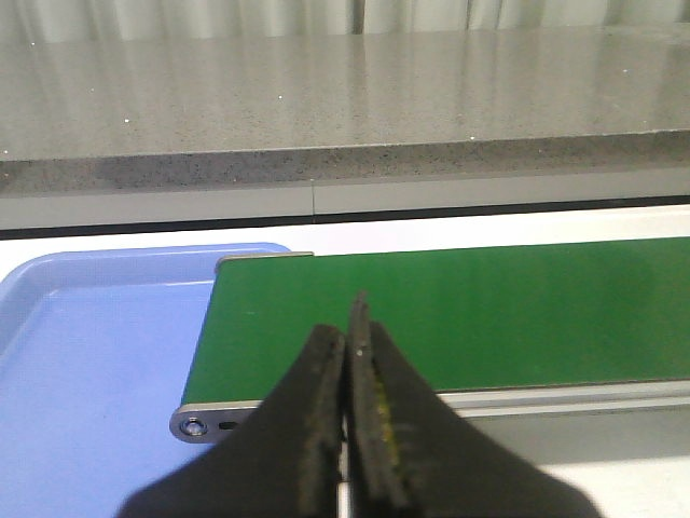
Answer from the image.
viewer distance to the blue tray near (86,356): 16.8 inches
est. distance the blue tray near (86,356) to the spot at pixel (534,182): 18.8 inches
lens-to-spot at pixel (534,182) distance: 23.6 inches
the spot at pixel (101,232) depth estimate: 23.3 inches
